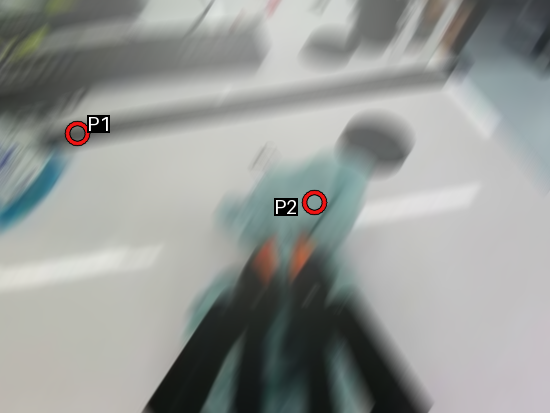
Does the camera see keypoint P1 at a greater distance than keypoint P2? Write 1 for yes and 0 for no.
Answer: 1
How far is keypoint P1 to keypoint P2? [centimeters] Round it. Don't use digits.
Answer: Thirty-six centimetres.
